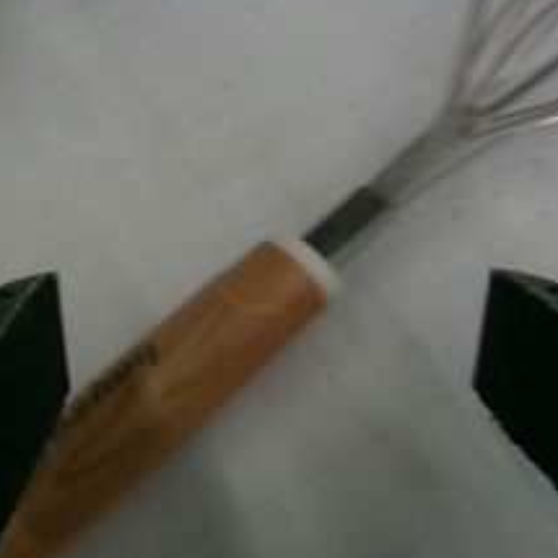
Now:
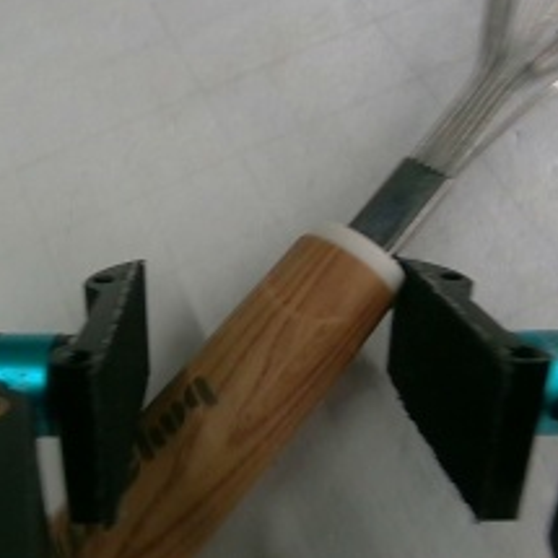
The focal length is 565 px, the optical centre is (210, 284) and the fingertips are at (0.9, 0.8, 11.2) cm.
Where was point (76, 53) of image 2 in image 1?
[90, 158]
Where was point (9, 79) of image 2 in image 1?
[32, 185]
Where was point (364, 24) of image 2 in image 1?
[342, 111]
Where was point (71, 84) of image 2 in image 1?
[86, 185]
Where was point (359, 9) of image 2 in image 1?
[337, 98]
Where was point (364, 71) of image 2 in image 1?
[346, 151]
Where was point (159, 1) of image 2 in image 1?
[161, 108]
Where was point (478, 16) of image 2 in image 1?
[444, 93]
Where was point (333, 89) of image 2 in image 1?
[318, 170]
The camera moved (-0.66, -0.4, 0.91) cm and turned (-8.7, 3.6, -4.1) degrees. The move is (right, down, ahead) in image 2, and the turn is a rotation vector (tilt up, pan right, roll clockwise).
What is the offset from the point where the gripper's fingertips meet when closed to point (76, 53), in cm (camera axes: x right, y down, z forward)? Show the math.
In image 1: (90, 158)
Lens distortion: small
With the camera's turn undone = (90, 158) rotated by (8.7, -3.6, 4.1) degrees = (59, 51)
Disparity in x = 59 - 76 = -17 px
Pixels from centre = 59 - 210 = -151 px
Depth = (focal length * move right - pixels from centre * move ahead) / disparity = (565 * (-0.66) - (-151) * 0.91) / (-17) = (-372.9 - (-137.41)) / (-17) = -235.49 / (-17) = 13.9 cm
Right of the camera = (x - centre x) * depth / focal length = (76 - 210) * 13.9 / 565 = -3.3 cm
Down from the camera = (y - centre y) * depth / focal length = (53 - 284) * 13.9 / 565 = -5.7 cm
From the fingertips = (right, down, depth) - fingertips = (-3.3, -5.7, 13.9) - (0.9, 0.8, 11.2) = (-4.2, -6.5, 2.7) cm
Between the fingers? no
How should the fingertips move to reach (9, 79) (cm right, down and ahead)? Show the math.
In image 1: (32, 185)
Lens distortion: small, but there's too little parallax to triangulate reliably
Depth ~ 13.9 cm
Right of the camera = (x - centre x) * depth / focal length = (9 - 210) * 13.9 / 565 = -4.9 cm
Down from the camera = (y - centre y) * depth / focal length = (79 - 284) * 13.9 / 565 = -5.0 cm
From the fingertips = (right, down, depth) - fingertips = (-4.9, -5.0, 13.9) - (0.9, 0.8, 11.2) = (-5.8, -5.8, 2.7) cm
Between the fingers? no
